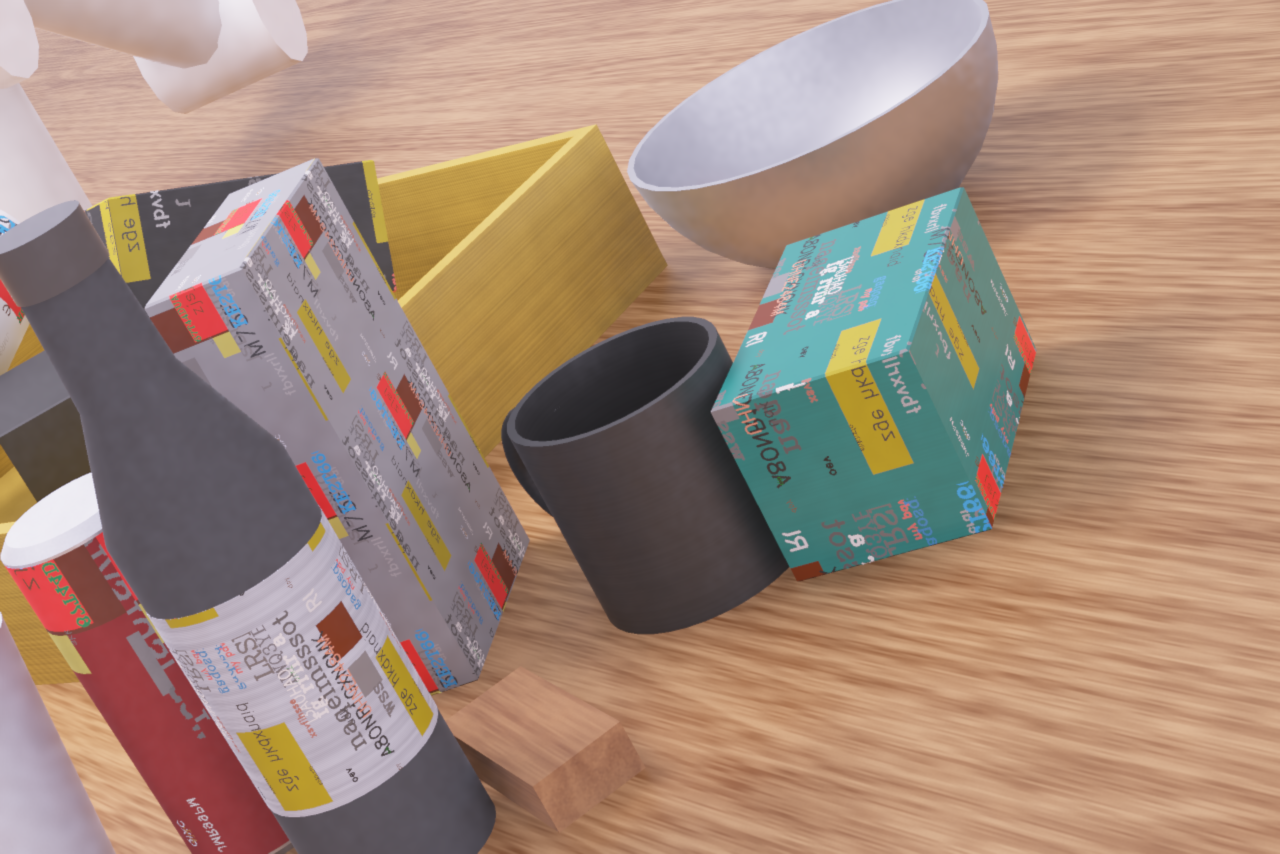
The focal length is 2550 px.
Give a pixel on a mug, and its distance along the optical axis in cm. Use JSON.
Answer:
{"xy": [645, 477], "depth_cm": 82.8}

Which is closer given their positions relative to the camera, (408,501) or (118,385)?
(118,385)

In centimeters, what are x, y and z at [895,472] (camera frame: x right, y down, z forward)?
(8.2, 1.5, 81.2)

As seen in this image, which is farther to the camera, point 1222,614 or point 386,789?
point 386,789

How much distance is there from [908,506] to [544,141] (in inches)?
15.71

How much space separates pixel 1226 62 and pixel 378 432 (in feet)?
1.382

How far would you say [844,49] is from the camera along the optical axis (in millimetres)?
1150

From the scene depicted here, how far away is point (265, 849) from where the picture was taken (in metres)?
0.835

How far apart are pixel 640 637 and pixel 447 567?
7.9cm

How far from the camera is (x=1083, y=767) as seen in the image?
678 millimetres

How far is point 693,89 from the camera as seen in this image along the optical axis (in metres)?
1.406

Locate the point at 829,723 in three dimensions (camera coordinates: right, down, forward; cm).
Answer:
(5.6, 8.8, 75.7)

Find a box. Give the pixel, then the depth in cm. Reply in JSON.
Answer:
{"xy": [879, 388], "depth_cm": 79.8}

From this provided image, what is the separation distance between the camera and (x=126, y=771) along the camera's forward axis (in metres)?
0.957

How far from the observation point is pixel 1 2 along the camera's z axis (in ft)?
4.838

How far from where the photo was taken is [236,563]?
0.732 m

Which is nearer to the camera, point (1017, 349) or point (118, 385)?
point (118, 385)

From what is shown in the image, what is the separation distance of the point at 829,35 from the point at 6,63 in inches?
21.25

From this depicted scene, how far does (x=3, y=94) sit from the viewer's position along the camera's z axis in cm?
147.2
